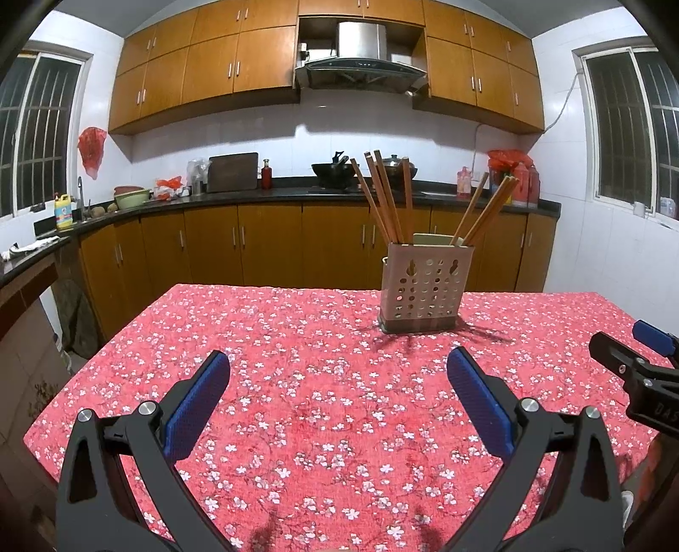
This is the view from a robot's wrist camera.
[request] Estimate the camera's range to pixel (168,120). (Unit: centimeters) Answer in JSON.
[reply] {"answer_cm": 154.6}
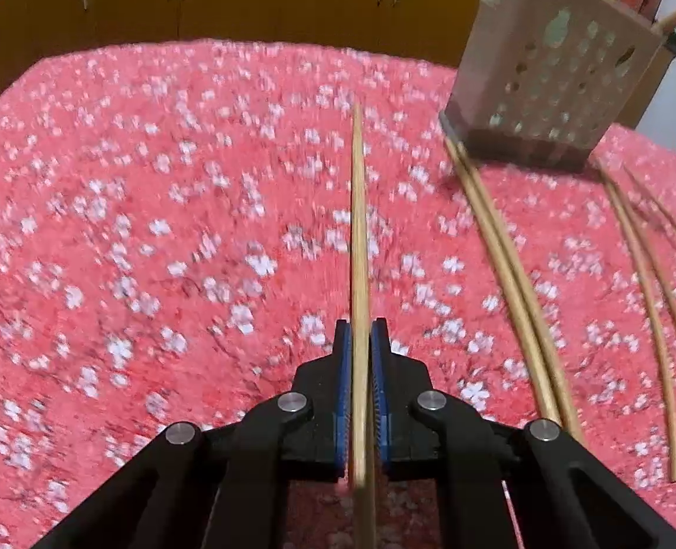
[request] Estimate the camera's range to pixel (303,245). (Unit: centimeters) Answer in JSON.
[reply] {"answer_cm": 17.0}
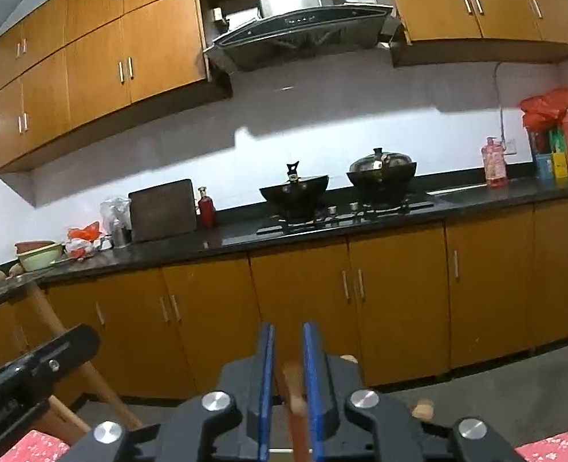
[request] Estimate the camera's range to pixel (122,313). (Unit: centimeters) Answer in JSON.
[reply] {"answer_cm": 147.2}
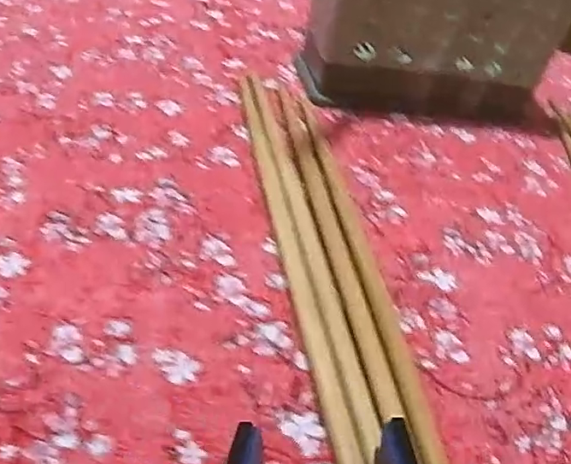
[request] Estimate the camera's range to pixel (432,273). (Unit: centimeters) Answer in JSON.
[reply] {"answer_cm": 18.3}
